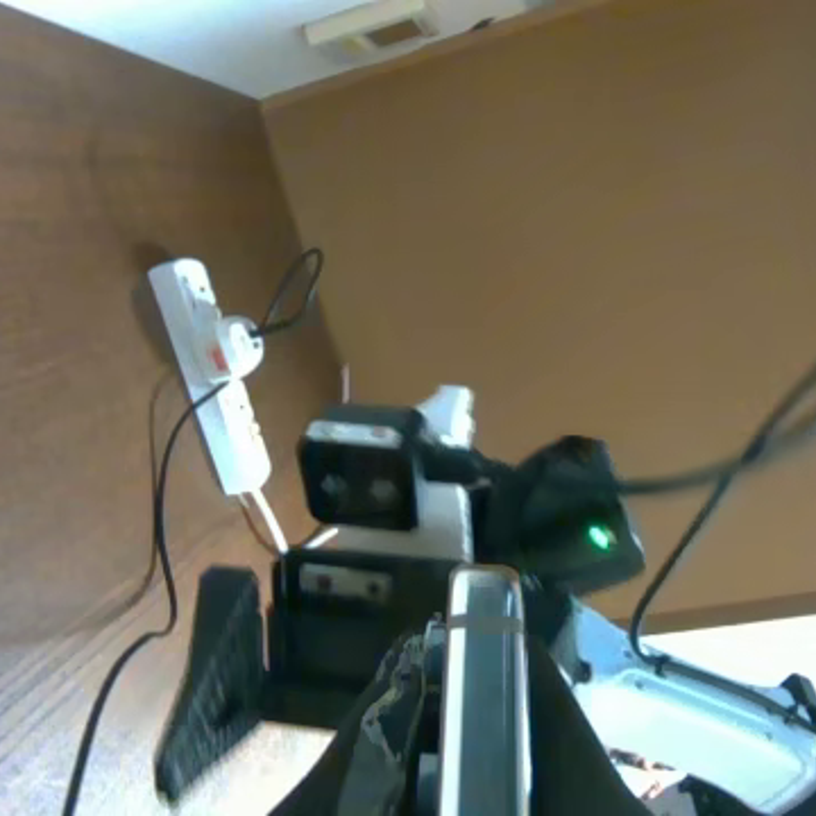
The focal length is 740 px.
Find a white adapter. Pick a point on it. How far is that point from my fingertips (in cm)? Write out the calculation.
Where the fingertips would meet: at (476, 670), depth ≈ 9.5 cm
White adapter: at (218, 347), depth ≈ 59.7 cm
Forward = object depth - fingertip depth = 59.7 - 9.5 = 50.2 cm
Right of the fingertips ≈ -21.4 cm
Down from the fingertips ≈ -8.4 cm
Distance = sqrt(forward^2 + right^2 + down^2) = sqrt(50.2^2 + (-21.4)^2 + (-8.4)^2) = 55.2 cm
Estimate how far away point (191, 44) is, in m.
0.684
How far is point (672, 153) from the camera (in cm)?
90.9
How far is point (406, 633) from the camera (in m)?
0.281
